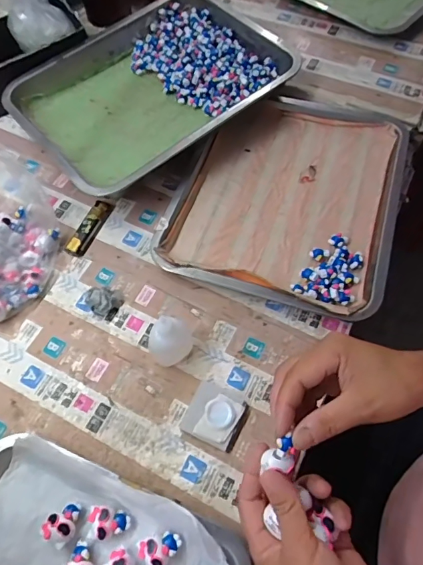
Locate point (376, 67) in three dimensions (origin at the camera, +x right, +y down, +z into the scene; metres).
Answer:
(0.234, -0.304, 0.603)

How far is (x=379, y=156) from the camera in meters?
0.549

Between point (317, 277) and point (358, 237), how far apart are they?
0.253ft

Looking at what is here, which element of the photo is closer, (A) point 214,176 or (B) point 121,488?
(B) point 121,488

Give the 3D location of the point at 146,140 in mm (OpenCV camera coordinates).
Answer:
(-88, -193, 580)

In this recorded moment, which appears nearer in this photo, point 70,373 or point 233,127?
point 70,373

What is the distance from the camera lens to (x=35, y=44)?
1.863ft

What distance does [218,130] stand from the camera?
547 mm

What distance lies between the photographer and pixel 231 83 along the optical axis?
567 mm

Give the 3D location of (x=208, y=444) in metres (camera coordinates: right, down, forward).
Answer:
(-0.003, 0.152, 0.411)

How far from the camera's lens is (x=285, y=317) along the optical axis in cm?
47.2

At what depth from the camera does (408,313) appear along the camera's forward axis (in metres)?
1.125

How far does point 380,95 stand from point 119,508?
1.903 feet

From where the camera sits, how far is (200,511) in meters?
0.387

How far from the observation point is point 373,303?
0.453 metres

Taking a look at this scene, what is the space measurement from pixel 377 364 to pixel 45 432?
31.0 centimetres

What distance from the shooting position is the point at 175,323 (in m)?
0.407

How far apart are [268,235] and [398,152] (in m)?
0.202

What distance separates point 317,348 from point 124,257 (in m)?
0.272

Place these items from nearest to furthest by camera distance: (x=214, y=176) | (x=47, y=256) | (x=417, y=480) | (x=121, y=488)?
(x=121, y=488) < (x=417, y=480) < (x=47, y=256) < (x=214, y=176)

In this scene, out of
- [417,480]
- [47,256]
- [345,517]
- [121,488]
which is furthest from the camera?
[47,256]

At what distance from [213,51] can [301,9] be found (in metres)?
0.176

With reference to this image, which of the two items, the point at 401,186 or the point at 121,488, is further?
the point at 401,186
